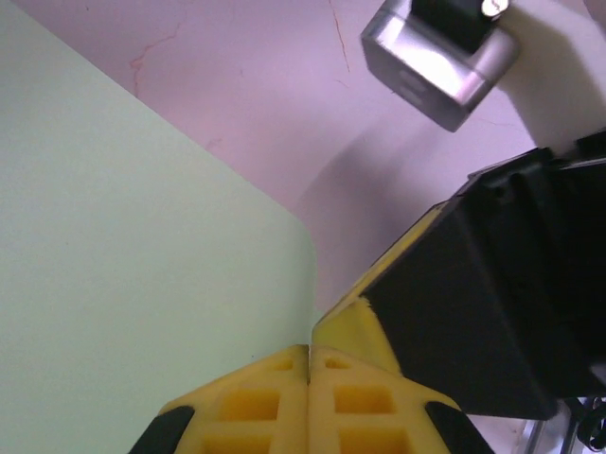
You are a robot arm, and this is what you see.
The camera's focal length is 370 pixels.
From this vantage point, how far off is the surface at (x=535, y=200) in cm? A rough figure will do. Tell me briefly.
Approximately 9 cm.
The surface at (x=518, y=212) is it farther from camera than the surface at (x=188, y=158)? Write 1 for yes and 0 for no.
0
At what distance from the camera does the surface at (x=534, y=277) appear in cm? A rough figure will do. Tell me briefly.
Looks like 10 cm.
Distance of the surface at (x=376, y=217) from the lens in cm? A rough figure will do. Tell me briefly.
Around 18 cm.
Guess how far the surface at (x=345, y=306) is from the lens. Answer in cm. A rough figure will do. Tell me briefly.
Depth: 11 cm.
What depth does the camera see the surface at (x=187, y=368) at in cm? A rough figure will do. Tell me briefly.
That's 13 cm.
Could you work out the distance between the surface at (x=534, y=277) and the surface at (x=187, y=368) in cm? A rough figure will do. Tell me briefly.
Around 11 cm, point to point.
